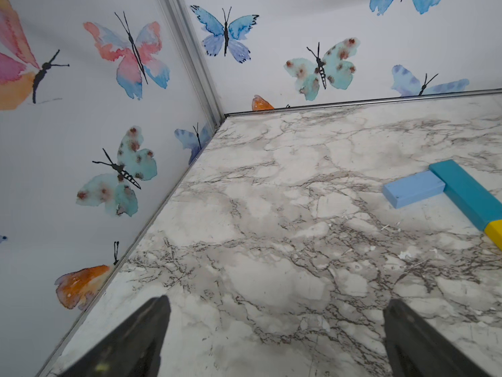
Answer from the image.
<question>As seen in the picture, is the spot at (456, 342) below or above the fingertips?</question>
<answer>below</answer>
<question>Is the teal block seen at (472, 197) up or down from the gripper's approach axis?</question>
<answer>down</answer>
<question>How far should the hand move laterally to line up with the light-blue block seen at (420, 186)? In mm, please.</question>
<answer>right by 177mm</answer>
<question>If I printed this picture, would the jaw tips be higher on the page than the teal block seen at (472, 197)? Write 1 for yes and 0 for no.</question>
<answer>0</answer>
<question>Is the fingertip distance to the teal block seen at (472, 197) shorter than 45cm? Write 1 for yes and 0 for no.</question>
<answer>1</answer>
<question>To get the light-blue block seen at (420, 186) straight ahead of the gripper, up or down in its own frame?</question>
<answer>down</answer>
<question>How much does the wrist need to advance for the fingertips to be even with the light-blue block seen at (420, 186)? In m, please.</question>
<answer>approx. 0.174m</answer>
